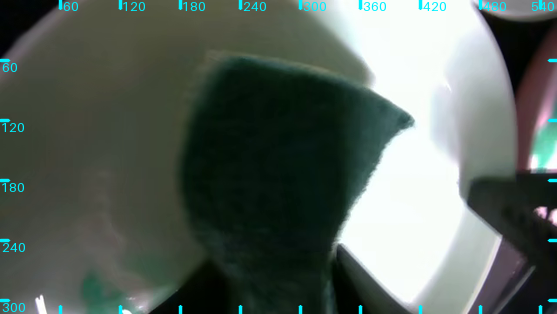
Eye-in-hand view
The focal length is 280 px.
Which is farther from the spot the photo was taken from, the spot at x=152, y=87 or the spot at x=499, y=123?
The spot at x=499, y=123.
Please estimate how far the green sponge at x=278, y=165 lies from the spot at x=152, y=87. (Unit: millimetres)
41 millimeters.
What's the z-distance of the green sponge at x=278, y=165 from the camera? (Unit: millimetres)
87 millimeters.
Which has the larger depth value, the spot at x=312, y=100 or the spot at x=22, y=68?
The spot at x=312, y=100.
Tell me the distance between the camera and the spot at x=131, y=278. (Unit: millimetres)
85 millimeters.
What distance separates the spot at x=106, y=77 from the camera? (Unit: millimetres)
70 millimeters.
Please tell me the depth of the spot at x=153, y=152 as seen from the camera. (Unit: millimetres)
79 millimeters.
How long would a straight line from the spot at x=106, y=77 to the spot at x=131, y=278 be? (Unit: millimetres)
58 millimeters.
